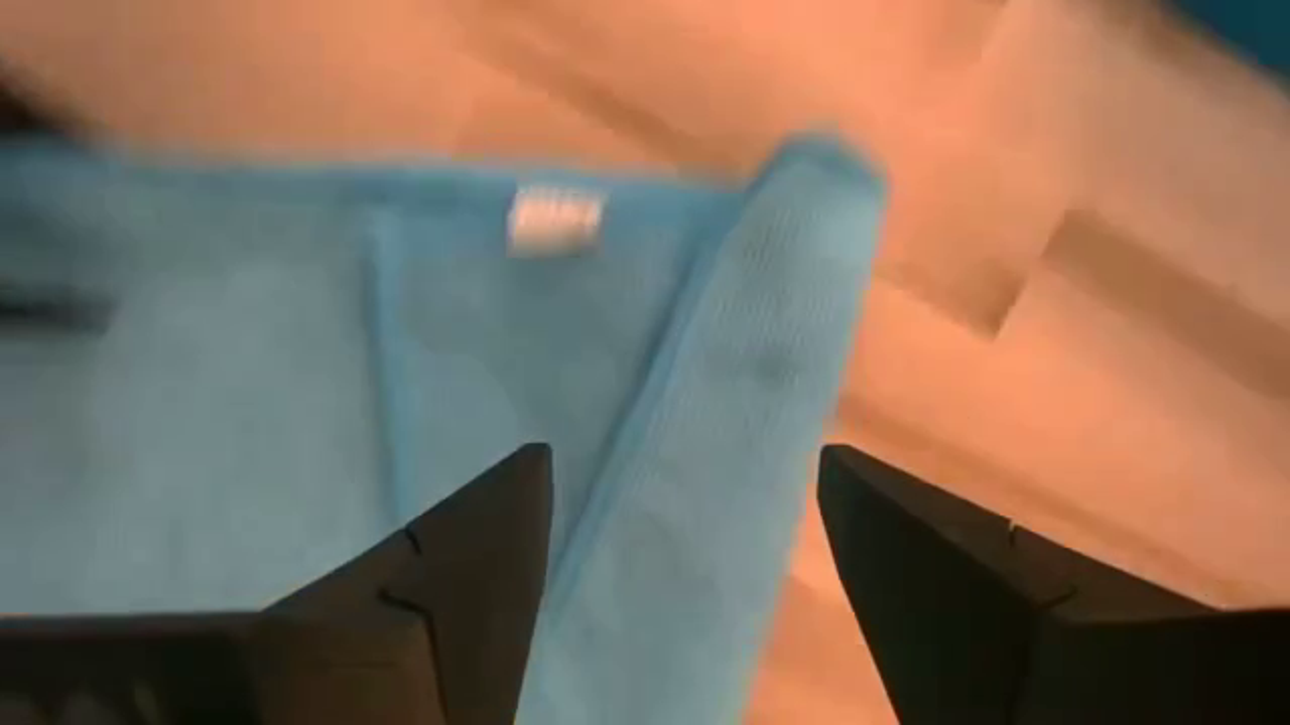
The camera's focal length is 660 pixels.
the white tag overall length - 2.5 cm
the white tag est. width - 1.8 cm
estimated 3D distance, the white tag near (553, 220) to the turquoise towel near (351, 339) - 6.5 cm
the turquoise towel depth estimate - 18.1 cm
